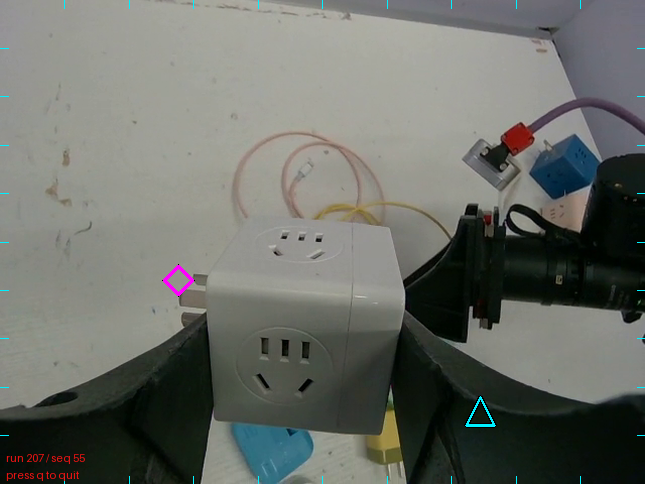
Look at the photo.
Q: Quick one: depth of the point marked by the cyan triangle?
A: 0.061 metres, roughly.
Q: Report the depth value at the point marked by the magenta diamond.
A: It's 0.349 metres away.
